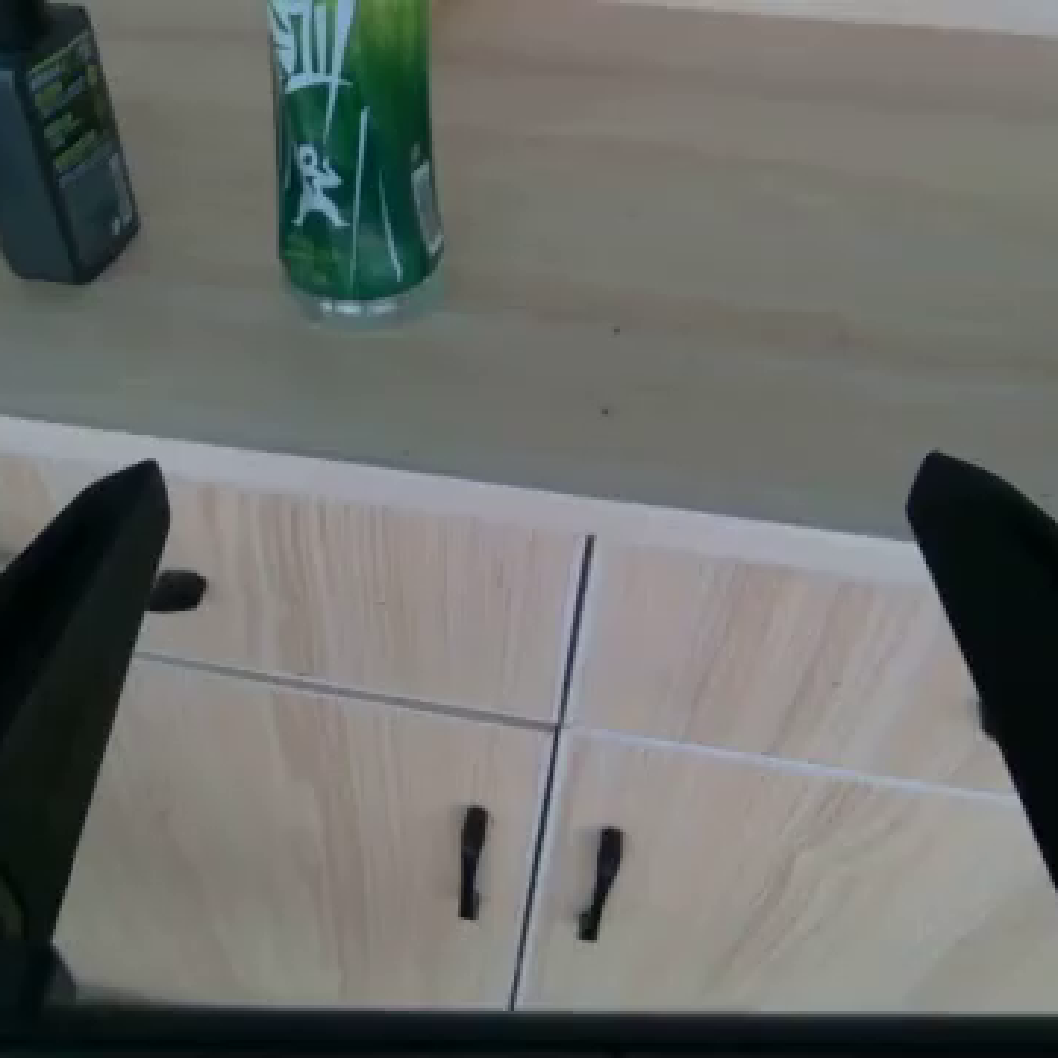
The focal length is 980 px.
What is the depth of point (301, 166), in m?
0.36
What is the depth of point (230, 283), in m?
0.44
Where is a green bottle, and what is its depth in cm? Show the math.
Location: (357, 204)
Edge pixels: (276, 162), (431, 155)
Size in pixels = sqrt((431 - 276)**2 + (162 - 155)**2) = 155 px
Real size ~ 5.9 cm
Distance from the camera = focal length * real size / size in pixels = 980 * 5.9 / 155 = 37.3 cm
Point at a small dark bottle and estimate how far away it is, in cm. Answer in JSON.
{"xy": [19, 72], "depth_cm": 36.5}
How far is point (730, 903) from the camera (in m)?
0.62
